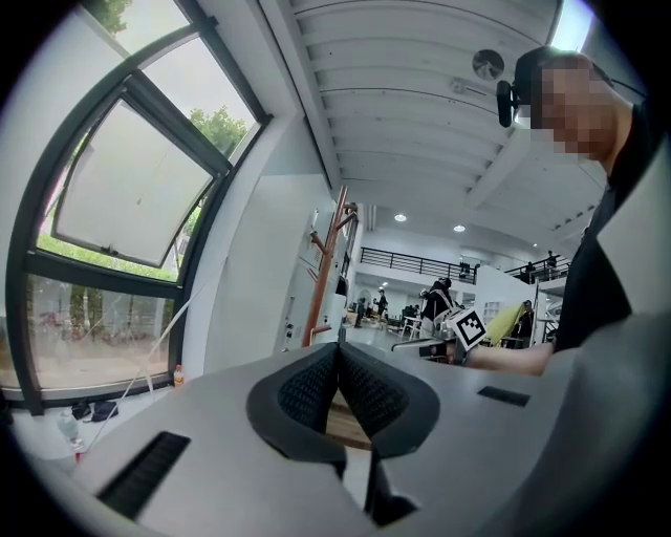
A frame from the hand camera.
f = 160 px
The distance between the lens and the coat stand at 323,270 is 22.8in.
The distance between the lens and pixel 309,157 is 57.8in.
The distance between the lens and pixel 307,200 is 29.5in.
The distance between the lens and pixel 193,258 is 31.2in.
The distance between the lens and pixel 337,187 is 90.0in.
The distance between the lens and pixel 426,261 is 148.4in.
